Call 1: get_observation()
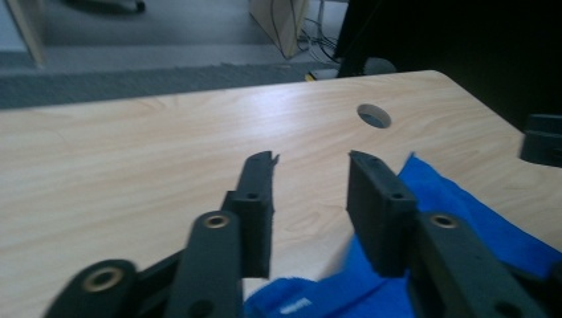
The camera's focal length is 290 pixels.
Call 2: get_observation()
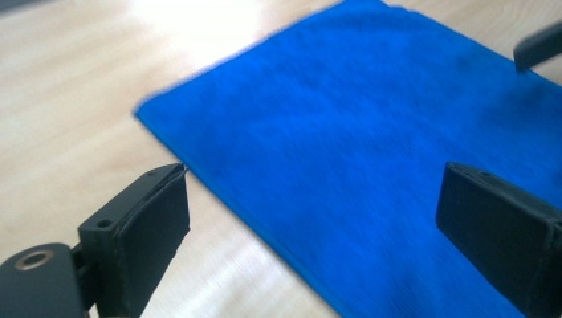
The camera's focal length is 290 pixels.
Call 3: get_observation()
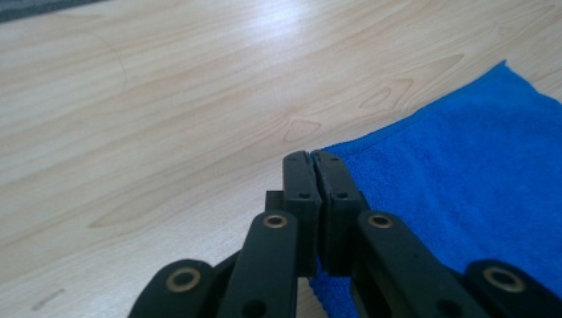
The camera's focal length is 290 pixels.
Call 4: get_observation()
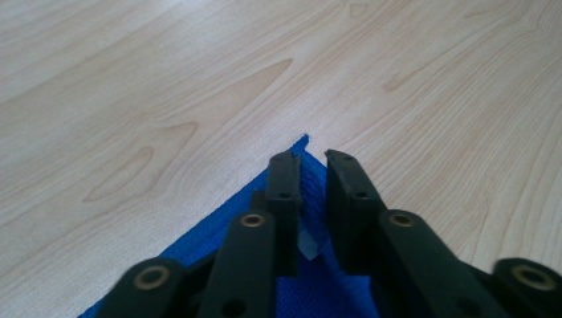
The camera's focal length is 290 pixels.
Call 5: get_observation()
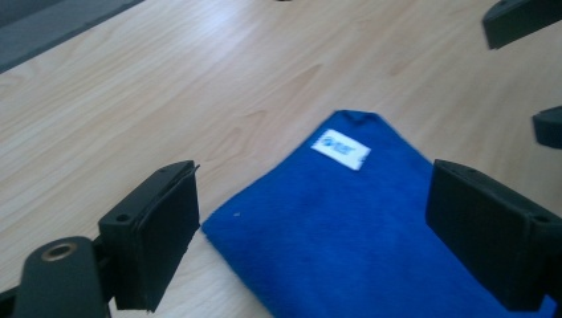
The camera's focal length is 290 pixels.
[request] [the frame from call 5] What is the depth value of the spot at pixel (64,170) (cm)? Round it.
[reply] 20 cm
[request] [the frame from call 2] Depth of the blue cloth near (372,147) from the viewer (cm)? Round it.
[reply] 22 cm
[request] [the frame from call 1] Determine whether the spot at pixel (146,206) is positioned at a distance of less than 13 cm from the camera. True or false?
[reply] False
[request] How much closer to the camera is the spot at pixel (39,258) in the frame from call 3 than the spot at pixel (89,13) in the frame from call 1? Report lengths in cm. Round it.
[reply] 128 cm
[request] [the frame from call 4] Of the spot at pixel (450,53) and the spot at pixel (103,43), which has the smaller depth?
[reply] The spot at pixel (103,43)
